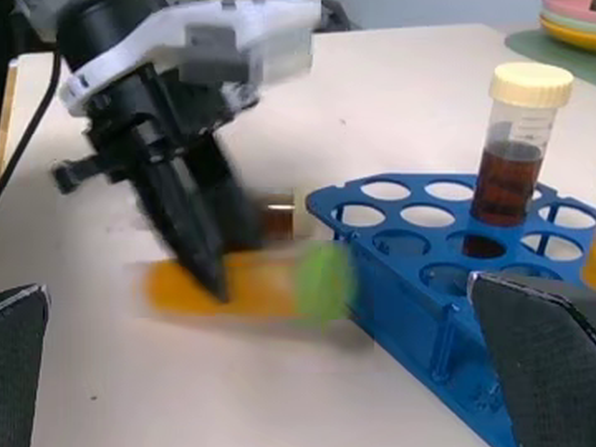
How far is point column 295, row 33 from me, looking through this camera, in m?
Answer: Depth: 0.246 m.
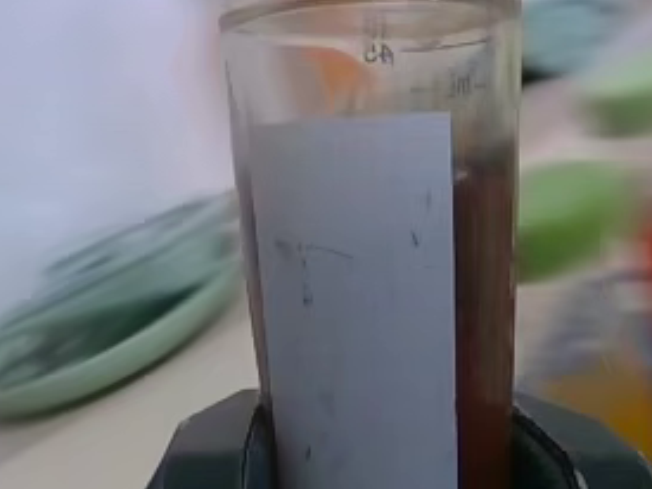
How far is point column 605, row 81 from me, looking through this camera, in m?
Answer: Depth: 0.244 m.
